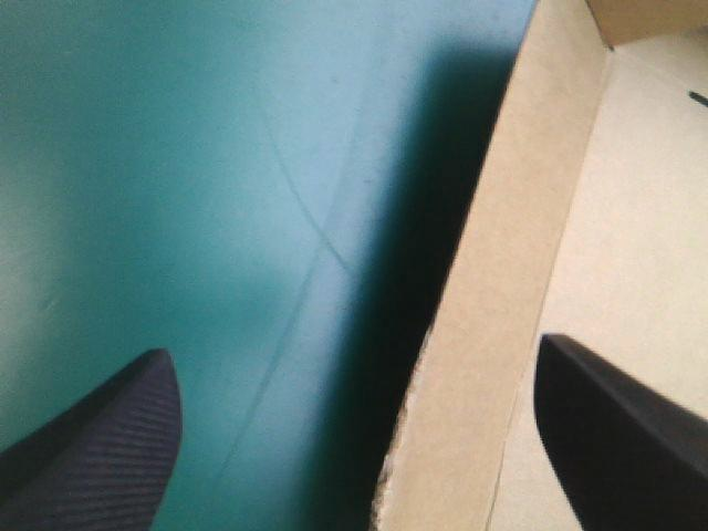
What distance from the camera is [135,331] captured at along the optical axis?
234 mm

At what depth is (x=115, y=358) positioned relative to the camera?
23.1 cm

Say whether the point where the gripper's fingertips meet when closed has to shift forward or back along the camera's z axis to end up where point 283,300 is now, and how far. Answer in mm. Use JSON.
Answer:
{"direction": "forward", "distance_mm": 139}

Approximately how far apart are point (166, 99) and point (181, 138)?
0.060ft

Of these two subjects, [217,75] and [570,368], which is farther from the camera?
[217,75]

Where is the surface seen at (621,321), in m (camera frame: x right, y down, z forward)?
(0.160, 0.049, 0.325)

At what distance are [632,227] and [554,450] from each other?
25.9 centimetres

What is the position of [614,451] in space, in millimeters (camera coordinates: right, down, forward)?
(42, 34, 89)

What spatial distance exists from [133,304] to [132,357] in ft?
0.073

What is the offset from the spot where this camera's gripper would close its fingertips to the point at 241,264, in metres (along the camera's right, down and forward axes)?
(-0.051, -0.019, 0.130)

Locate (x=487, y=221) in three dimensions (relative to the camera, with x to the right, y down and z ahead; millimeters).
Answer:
(61, -7, 244)

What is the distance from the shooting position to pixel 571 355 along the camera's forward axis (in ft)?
0.344

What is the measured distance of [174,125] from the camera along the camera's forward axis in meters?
0.241

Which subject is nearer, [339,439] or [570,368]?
[570,368]

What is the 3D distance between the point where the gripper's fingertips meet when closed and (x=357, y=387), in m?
0.155

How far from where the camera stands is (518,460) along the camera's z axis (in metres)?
0.299

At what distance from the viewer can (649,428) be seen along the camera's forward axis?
0.080 meters

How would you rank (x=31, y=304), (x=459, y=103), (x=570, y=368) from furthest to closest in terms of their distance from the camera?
(x=459, y=103)
(x=31, y=304)
(x=570, y=368)

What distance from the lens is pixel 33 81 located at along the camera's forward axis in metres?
0.225

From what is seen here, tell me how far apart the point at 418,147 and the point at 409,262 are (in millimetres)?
60

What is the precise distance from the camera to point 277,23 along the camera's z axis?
0.261m

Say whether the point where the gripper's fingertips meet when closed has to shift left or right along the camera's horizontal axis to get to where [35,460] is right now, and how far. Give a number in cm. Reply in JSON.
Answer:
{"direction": "left", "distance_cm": 4.5}

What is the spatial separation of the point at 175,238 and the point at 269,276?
46mm

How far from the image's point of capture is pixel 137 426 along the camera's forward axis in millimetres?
98

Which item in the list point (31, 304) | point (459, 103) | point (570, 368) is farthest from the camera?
point (459, 103)

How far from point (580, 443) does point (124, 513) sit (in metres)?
0.080
